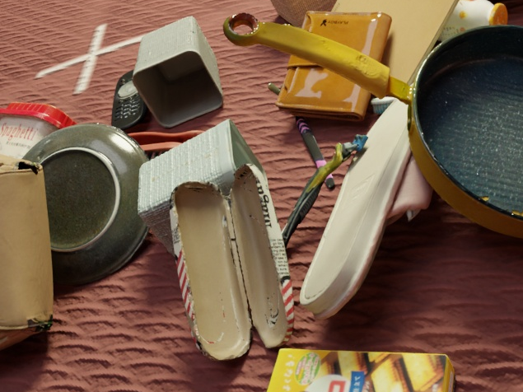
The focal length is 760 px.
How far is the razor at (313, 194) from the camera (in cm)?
72.2
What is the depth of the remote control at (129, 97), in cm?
101.0
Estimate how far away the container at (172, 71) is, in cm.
96.8
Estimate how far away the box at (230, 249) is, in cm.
65.2
